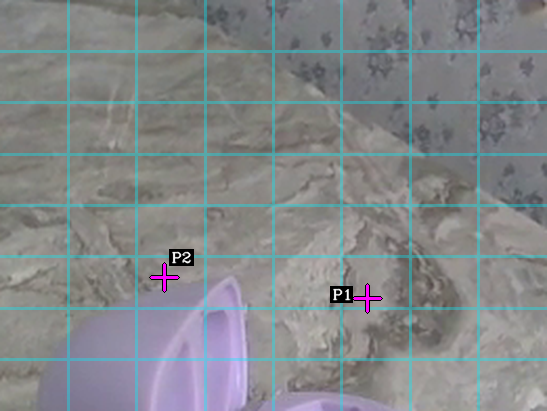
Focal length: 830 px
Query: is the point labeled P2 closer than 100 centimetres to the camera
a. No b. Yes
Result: b.
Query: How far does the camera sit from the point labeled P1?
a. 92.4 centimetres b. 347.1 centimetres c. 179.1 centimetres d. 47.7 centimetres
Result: d.
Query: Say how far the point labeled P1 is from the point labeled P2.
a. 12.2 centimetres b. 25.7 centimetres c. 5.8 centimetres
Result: a.
